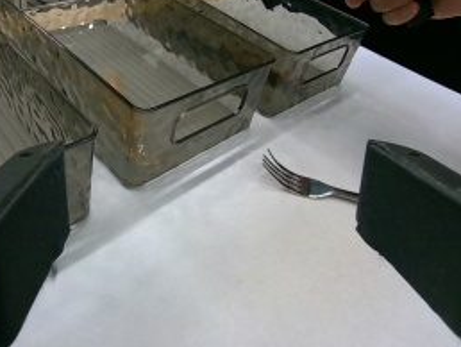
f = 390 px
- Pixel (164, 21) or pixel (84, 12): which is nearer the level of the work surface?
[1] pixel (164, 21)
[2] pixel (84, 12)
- [2]
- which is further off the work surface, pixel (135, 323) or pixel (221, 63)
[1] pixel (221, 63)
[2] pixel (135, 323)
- [1]
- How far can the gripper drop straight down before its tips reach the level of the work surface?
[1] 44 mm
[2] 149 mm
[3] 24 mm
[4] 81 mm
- [2]
